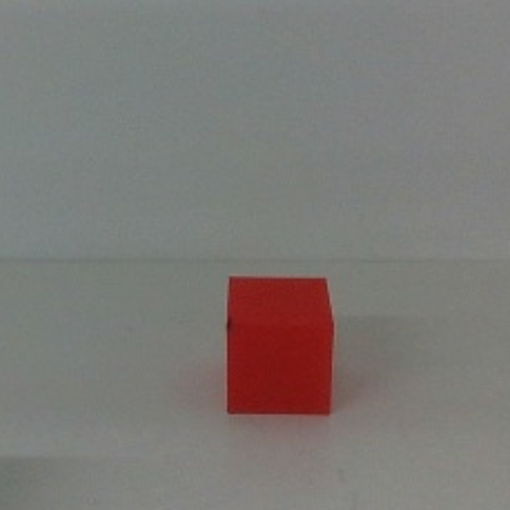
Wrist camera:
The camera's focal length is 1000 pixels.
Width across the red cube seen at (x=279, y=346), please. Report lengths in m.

0.050 m

